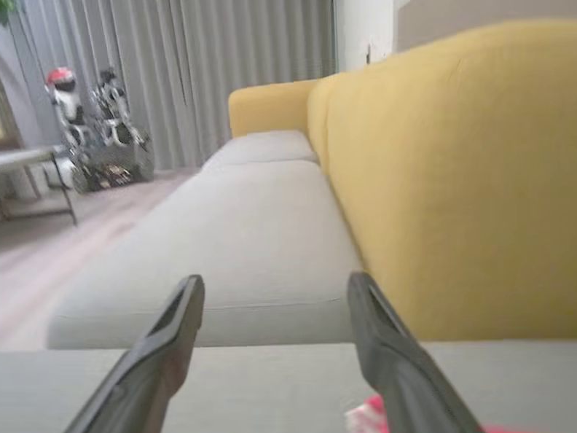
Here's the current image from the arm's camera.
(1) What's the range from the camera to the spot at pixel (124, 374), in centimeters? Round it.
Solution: That's 7 cm.
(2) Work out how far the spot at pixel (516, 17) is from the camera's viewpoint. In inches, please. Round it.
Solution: 30 in.
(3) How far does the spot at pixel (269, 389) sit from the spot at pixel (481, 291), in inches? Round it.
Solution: The distance is about 12 in.
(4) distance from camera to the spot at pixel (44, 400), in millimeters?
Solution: The depth is 315 mm.
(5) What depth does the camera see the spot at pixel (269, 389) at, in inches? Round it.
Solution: Around 12 in.
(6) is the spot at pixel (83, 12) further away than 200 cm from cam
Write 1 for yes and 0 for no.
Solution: 1
